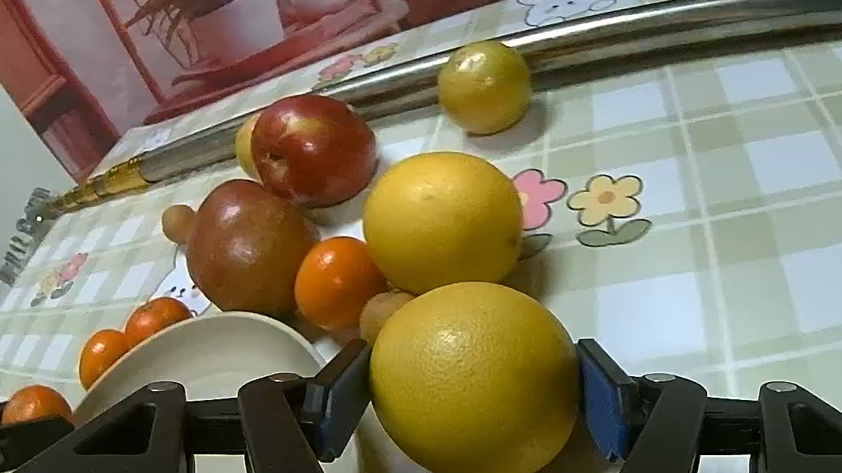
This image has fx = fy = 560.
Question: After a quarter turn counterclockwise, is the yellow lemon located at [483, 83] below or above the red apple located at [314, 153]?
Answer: above

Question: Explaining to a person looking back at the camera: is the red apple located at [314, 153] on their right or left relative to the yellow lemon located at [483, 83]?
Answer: right

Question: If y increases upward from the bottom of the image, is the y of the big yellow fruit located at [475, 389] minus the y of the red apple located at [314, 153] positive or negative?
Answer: negative

